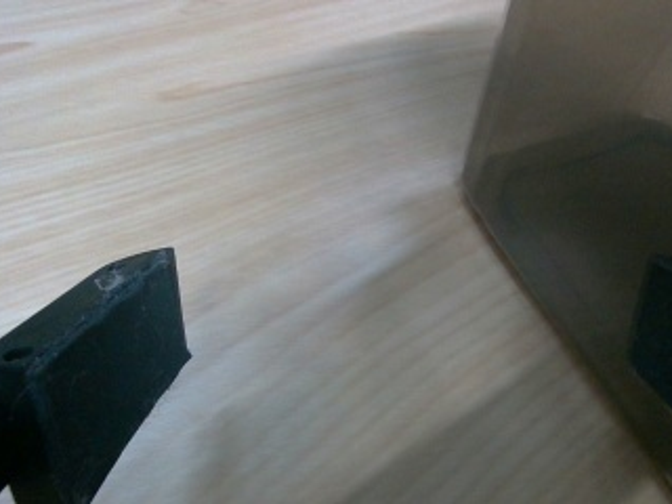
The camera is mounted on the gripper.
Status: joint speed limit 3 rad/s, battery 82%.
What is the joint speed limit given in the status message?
The joint speed limit is 3 rad/s.
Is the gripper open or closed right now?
It is open.
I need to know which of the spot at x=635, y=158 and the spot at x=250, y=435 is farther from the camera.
The spot at x=250, y=435.
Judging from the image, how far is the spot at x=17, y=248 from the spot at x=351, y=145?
Roughly 113 millimetres.
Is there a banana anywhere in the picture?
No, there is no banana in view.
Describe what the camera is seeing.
Two dark gripper fingers show at the left and right edges, above a pale surface with a wood grain. On the right stands a brownish-grey, smooth-sided object with a sharp vertical edge, and soft shadows fall across the surface.
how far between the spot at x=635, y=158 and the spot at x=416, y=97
Roughly 120 millimetres.
